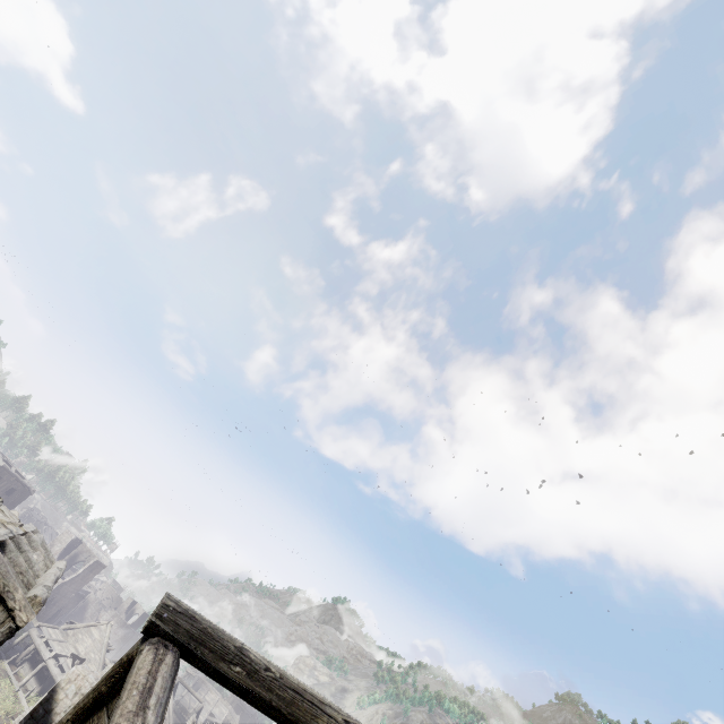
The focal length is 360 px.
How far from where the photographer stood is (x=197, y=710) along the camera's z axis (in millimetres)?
47500

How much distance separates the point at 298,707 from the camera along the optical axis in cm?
440

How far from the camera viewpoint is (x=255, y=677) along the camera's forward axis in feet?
14.2

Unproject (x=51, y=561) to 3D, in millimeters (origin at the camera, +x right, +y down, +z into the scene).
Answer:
(-13953, 8972, 16266)

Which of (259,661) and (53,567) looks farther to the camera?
(53,567)

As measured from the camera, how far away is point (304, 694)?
4.53m

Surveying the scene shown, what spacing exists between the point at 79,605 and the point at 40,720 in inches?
3079

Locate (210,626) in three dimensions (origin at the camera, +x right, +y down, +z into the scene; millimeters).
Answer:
(-1843, 3224, 4418)

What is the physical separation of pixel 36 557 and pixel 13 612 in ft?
19.7

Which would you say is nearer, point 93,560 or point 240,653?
point 240,653

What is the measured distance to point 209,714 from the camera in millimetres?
59781

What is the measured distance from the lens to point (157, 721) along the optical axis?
3293 mm

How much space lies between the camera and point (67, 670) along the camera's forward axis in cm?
3125

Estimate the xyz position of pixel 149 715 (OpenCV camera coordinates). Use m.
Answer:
(-1.92, 3.19, 3.27)

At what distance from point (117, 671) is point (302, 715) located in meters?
2.23

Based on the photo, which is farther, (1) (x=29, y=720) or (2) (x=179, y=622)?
(1) (x=29, y=720)

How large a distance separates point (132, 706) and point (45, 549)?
18642 millimetres

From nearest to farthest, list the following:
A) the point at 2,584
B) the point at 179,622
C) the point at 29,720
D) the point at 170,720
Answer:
the point at 179,622 < the point at 2,584 < the point at 29,720 < the point at 170,720

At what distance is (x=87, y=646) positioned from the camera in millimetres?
34281

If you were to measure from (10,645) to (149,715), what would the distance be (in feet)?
157

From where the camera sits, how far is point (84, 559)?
5553cm

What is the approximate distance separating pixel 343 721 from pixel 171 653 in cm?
238

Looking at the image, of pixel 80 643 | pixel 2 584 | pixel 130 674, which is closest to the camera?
pixel 130 674
